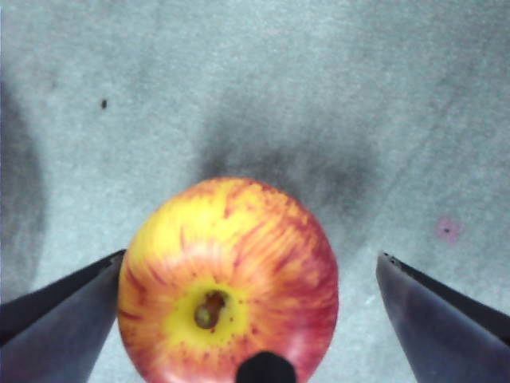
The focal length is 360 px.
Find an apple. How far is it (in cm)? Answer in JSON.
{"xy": [229, 275], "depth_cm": 9.8}
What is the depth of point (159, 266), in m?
0.100
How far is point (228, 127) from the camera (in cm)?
15.9
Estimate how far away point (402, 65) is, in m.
0.153
